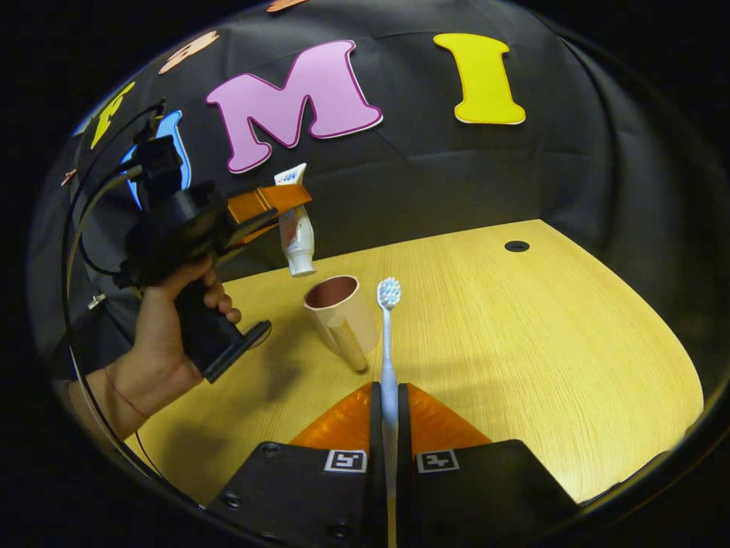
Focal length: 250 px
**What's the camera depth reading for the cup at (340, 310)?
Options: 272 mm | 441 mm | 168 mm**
272 mm

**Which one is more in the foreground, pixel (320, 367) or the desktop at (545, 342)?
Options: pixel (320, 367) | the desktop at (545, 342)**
the desktop at (545, 342)

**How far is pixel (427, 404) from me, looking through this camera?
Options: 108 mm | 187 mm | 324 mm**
108 mm

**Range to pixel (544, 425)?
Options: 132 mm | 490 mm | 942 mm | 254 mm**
132 mm

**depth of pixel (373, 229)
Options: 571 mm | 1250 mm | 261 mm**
571 mm

